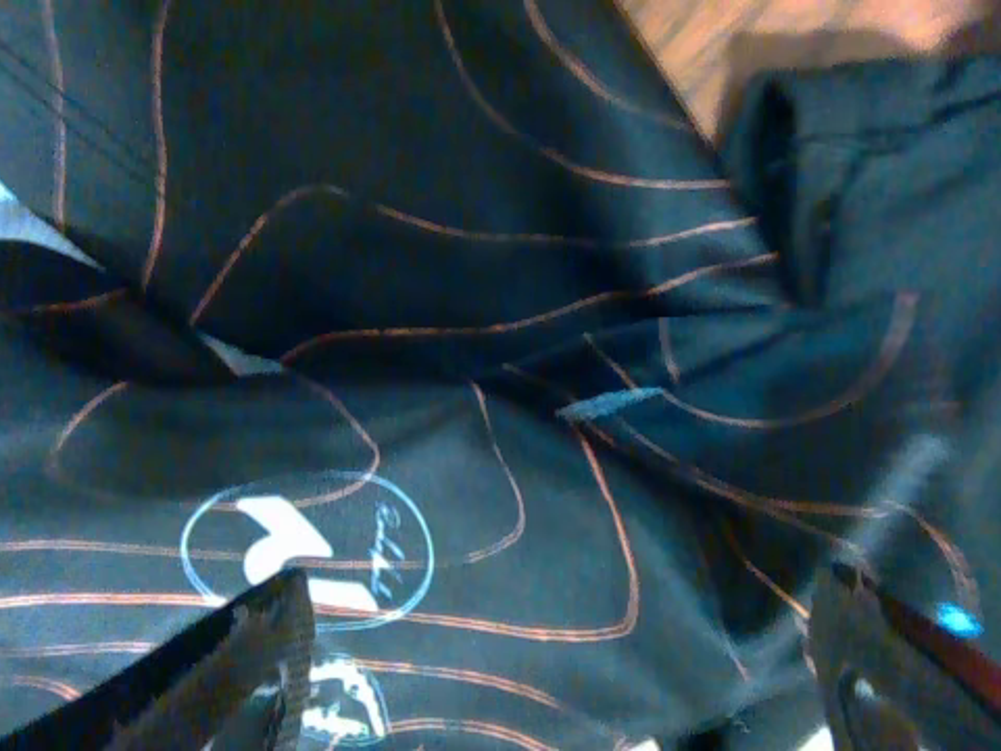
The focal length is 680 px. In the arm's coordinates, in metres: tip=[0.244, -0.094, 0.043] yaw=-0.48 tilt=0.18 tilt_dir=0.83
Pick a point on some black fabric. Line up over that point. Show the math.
Black fabric: at (616, 393)
Spot straight below the gripper: (546, 474)
Error right in the image ≈ 0.014 m
Error up in the image ≈ 0.019 m
Image right, in the arm's axes = (cos(yaw), sin(yaw)) = (cos(-0.48), sin(-0.48)) = (0.887, -0.462)
Image up, in the arm's axes = (-sin(yaw), cos(yaw)) = (0.462, 0.887)
Move = error right * image right + error up * image up = 0.014 * (0.887, -0.462) + 0.019 * (0.462, 0.887) = (0.021, 0.010) m
Goal = tip + move = (0.244, -0.094) + (0.021, 0.010) = (0.265, -0.084) m
Length of the move = sqrt(0.021^2 + 0.010^2) = 0.023 m
Lined up already (within 0.02 m)? 0.023 >= 0.02, so no
